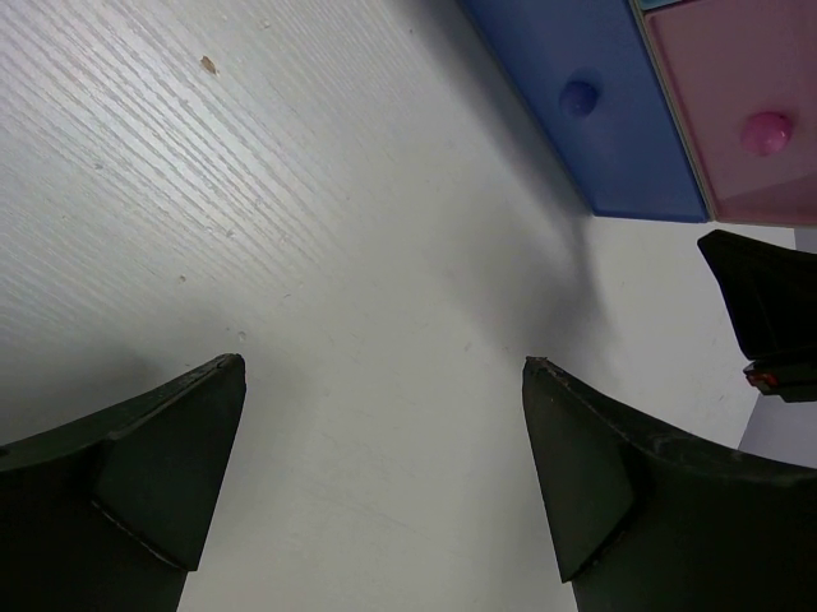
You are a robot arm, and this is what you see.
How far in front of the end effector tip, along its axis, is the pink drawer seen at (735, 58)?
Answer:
Approx. 0.122 m.
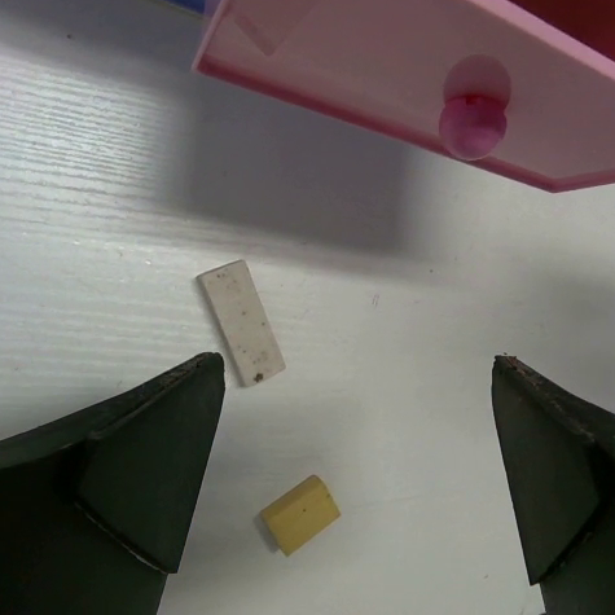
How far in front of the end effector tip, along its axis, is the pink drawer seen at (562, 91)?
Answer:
Approx. 0.041 m.
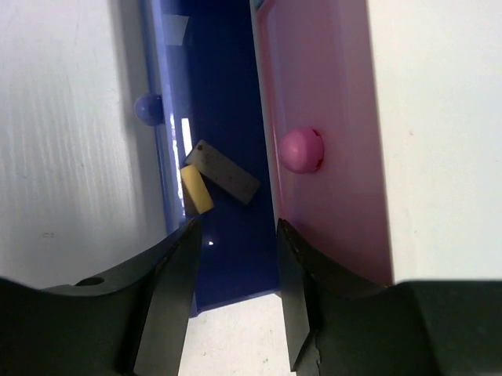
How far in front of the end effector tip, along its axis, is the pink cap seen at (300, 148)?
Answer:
Approx. 0.005 m.
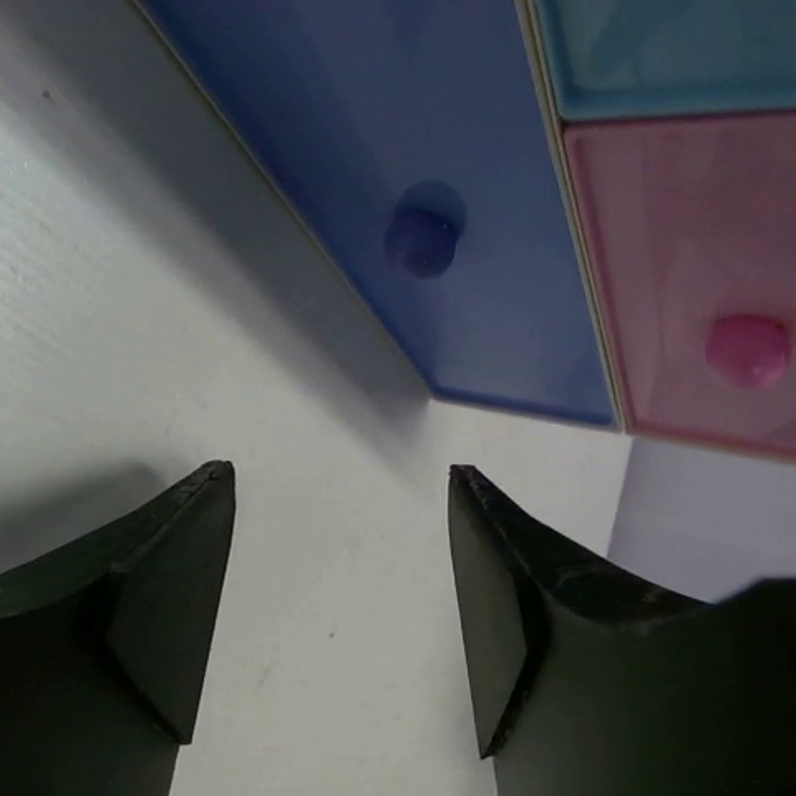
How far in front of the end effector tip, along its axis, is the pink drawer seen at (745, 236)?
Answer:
Approx. 0.031 m.
